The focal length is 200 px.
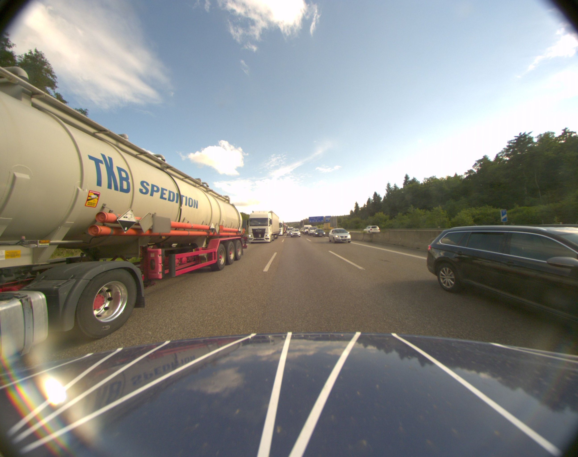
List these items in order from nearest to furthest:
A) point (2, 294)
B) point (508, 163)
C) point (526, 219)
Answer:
1. point (2, 294)
2. point (526, 219)
3. point (508, 163)

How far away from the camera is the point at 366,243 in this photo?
19.4 meters

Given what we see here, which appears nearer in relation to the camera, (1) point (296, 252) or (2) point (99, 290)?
(2) point (99, 290)

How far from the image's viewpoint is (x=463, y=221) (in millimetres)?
35327

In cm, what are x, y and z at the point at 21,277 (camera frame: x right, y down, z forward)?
(-361, 63, 273)

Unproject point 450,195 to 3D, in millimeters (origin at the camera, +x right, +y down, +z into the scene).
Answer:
(61527, -13662, 78007)

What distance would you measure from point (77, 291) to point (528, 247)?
6.44 m

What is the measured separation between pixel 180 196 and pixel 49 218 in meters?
3.16

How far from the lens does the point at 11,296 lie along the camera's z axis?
102 inches

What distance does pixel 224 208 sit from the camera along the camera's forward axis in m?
9.61

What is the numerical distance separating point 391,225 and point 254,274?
196ft

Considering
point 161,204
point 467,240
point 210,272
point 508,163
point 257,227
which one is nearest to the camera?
point 467,240

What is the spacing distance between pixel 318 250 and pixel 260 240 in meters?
10.1

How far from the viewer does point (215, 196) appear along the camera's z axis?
9111mm

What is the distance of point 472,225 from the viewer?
34.1m

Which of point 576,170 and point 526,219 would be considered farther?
point 576,170

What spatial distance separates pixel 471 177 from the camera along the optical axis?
74.1 m

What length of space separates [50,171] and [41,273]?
1504mm

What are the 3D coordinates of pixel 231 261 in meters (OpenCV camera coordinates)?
(-2.72, 1.41, 9.39)

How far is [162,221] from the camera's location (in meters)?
4.81

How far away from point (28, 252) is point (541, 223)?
49724mm

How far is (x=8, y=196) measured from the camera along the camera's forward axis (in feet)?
7.12

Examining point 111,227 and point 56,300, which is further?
point 111,227
